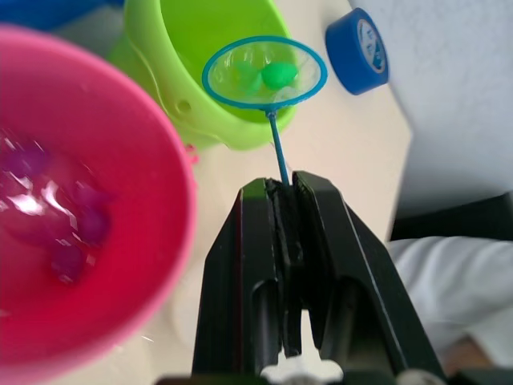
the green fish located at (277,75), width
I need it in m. Best guess: 0.021 metres.
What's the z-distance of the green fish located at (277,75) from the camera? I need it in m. 0.182 metres, roughly.
